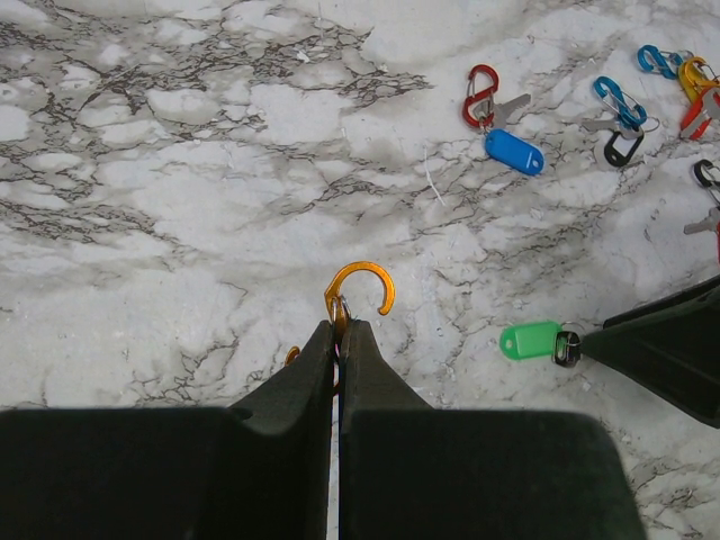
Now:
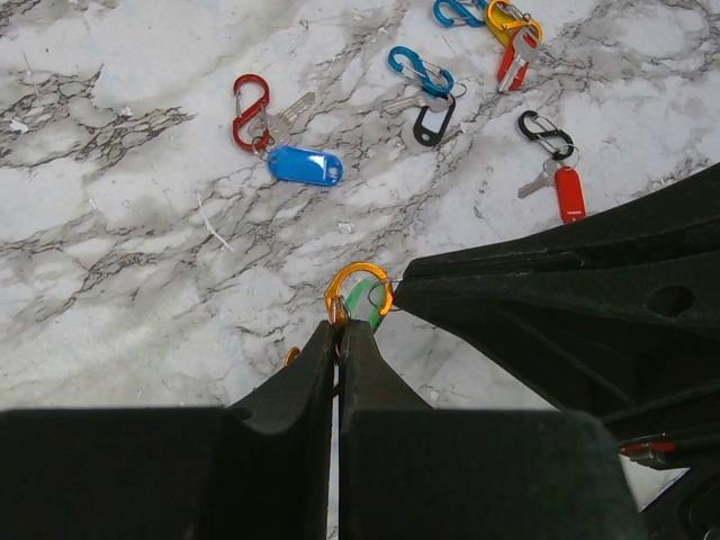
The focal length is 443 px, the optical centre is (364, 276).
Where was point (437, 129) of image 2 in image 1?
[624, 154]
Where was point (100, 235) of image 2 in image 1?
[344, 159]
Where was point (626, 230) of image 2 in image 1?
moved
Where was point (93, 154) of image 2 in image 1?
[352, 94]
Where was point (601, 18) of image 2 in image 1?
out of view
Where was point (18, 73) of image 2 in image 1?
[312, 17]
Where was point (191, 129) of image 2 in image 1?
[430, 96]
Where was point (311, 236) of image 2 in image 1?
[507, 212]
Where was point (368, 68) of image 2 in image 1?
[575, 87]
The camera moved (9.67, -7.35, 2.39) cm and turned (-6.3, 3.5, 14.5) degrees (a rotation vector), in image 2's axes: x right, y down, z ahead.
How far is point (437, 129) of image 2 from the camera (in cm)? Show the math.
In image 1: (624, 154)
Lens distortion: small
Corrected for the turn = (624, 154) rotated by (6.3, -3.5, -14.5) degrees = (555, 45)
Parallax in x = 555 − 437 = 118 px
Pixels from centre = 555 − 364 = 191 px
Depth = (focal length × move right − pixels from centre × move ahead) ÷ parallax = (443 × 9.67 − 191 × 2.39) ÷ 118 = (4283.81 − 456.49) ÷ 118 = 3827.32 ÷ 118 = 32.4 cm
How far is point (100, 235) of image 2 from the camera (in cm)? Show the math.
In image 1: (344, 159)
Lens distortion: small
Corrected for the turn = (344, 159) rotated by (6.3, -3.5, -14.5) degrees = (280, 117)
Parallax in x = 280 − 100 = 180 px
Pixels from centre = 280 − 364 = -84 px
Depth = (focal length × move right − pixels from centre × move ahead) ÷ parallax = (443 × 9.67 − (-84) × 2.39) ÷ 180 = (4283.81 − (-200.76)) ÷ 180 = 4484.57 ÷ 180 = 24.9 cm
